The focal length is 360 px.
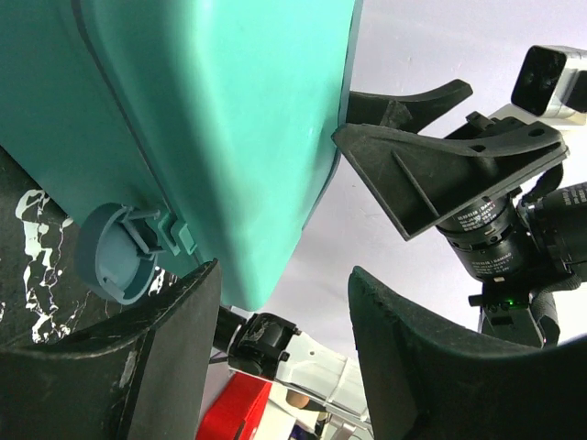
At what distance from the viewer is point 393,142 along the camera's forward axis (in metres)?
0.203

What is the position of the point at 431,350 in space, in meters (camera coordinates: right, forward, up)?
(0.025, 0.061, -0.022)

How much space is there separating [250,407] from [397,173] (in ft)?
2.642

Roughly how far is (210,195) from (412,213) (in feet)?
0.469

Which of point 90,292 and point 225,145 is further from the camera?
point 90,292

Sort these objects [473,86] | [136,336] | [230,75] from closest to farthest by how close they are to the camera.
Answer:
[136,336]
[230,75]
[473,86]

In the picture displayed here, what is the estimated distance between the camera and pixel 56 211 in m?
0.245

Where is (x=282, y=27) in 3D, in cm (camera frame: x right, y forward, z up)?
(-0.2, 11.4, 6.2)

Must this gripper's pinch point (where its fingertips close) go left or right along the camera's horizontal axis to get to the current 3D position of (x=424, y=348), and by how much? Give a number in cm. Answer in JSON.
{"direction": "right", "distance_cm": 2.6}

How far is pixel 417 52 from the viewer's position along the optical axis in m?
0.646

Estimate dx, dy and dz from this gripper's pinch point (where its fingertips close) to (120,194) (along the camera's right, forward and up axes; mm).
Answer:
(-71, 8, 31)

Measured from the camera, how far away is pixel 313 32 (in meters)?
0.139

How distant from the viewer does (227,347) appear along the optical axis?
53.7 centimetres

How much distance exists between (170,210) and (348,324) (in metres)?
0.766

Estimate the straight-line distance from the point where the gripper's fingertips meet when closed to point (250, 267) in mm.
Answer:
28

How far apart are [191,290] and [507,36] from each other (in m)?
0.725

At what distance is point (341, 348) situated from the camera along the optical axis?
85.7 centimetres

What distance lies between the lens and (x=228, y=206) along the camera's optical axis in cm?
13.2

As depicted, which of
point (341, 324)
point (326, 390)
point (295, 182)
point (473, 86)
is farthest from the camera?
point (341, 324)

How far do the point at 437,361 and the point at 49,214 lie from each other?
0.854 feet

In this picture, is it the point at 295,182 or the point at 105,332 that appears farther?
the point at 295,182

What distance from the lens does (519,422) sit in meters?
0.043

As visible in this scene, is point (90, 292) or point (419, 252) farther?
point (419, 252)

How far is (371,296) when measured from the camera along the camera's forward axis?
0.339 feet

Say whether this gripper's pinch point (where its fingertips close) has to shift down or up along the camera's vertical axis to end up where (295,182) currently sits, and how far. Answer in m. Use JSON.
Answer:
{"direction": "up", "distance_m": 0.040}

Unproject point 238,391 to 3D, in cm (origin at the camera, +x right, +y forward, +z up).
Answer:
(-12.0, 88.9, -42.1)

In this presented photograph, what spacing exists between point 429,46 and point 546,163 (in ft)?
1.758
